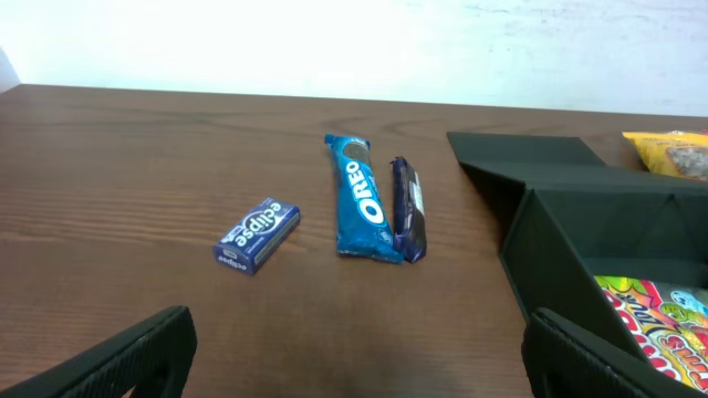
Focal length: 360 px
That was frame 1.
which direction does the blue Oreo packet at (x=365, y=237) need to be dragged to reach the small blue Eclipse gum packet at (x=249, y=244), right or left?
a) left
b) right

a)

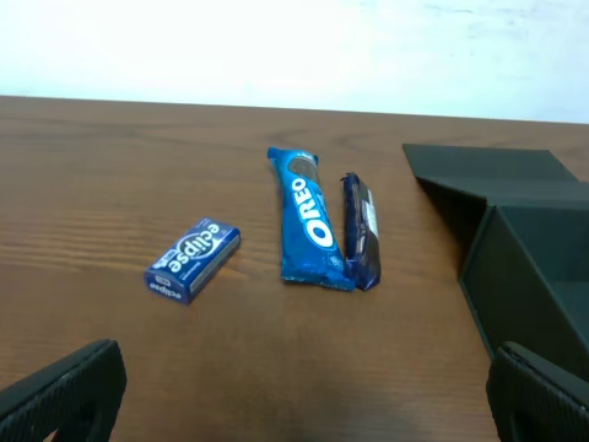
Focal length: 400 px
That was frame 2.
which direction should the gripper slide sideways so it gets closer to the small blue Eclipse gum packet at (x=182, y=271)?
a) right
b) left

b)

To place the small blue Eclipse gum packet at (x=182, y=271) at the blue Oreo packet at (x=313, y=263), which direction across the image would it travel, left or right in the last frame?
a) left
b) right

b)

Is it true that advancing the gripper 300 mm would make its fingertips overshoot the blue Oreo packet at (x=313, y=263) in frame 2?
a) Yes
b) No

a)

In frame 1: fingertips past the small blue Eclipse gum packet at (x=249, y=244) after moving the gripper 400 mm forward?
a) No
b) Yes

b)

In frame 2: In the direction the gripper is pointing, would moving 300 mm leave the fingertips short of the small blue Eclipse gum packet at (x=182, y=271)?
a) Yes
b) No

b)

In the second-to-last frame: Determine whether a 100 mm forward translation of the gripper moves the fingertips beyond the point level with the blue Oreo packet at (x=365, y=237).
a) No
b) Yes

a)

